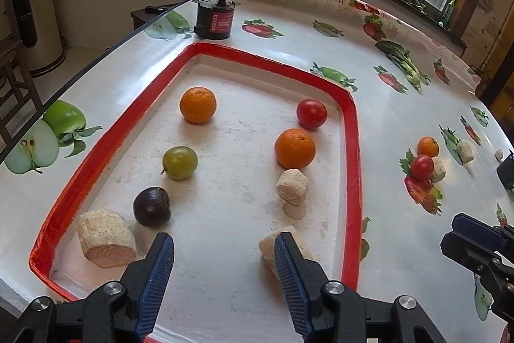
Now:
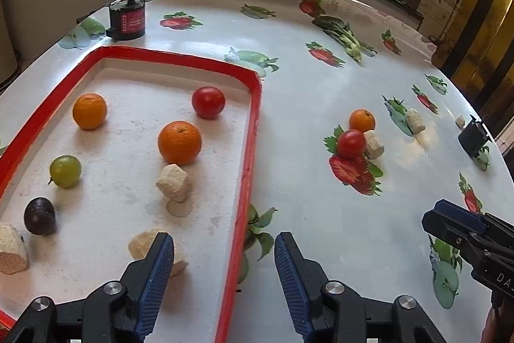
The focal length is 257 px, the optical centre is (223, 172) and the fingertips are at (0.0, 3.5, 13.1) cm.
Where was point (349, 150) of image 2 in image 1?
[420, 172]
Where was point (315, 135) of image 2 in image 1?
[392, 156]
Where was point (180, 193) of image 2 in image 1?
[302, 197]
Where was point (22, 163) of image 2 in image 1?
[120, 148]
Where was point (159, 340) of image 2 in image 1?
[278, 335]
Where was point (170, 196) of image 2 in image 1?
[287, 199]
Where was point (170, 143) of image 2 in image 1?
[292, 149]
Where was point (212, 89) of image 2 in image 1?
[315, 102]
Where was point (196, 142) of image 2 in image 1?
[313, 151]
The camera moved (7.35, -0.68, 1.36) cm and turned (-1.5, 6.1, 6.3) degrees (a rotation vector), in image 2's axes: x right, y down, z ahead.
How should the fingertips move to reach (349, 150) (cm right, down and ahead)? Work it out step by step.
Same point in image 1: (420, 172)
Lens distortion: too large to triangulate
Estimated depth ≈ 24.7 cm
Right of the camera ≈ 13.3 cm
Down from the camera ≈ -2.3 cm
Offset = (right, down, depth) - fingertips = (13.3, -2.3, 24.7) - (0.0, 3.5, 13.1) = (13.3, -5.8, 11.6) cm
Would the fingertips close on that exact spot? no
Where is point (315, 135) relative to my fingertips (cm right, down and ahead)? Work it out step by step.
Same point in image 1: (392, 156)
Lens distortion: too large to triangulate
Estimated depth ≈ 27.2 cm
Right of the camera ≈ 10.3 cm
Down from the camera ≈ -4.1 cm
Offset = (right, down, depth) - fingertips = (10.3, -4.1, 27.2) - (0.0, 3.5, 13.1) = (10.3, -7.6, 14.1) cm
Would the fingertips close on that exact spot? no
